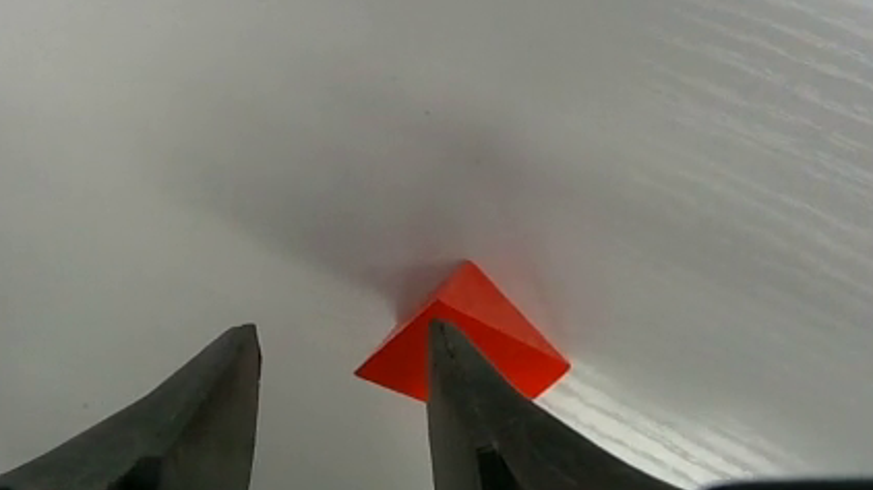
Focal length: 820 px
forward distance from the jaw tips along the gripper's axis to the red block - 0.7 inches
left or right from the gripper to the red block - right
